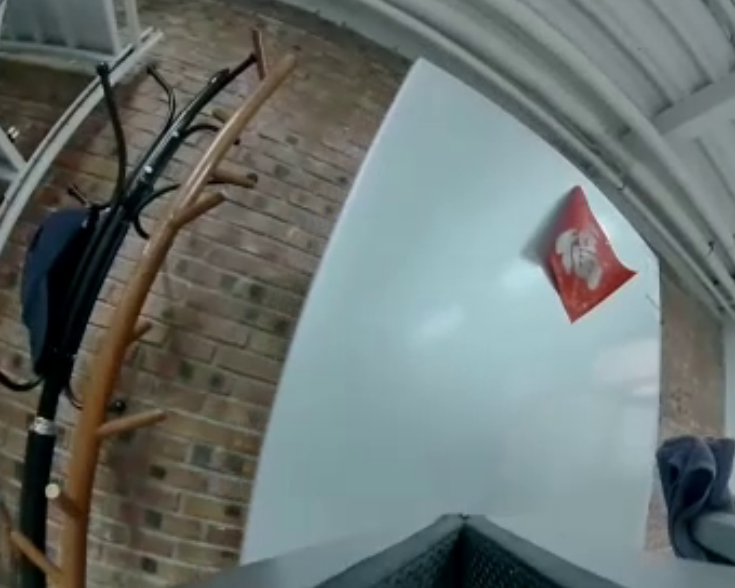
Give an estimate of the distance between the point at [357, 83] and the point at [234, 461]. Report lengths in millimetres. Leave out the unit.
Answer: 1249
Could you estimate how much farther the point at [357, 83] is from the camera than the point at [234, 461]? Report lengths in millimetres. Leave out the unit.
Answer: 446
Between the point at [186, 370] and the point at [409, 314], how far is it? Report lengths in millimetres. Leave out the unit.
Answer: 685
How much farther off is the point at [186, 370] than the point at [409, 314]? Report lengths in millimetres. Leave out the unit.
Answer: 487
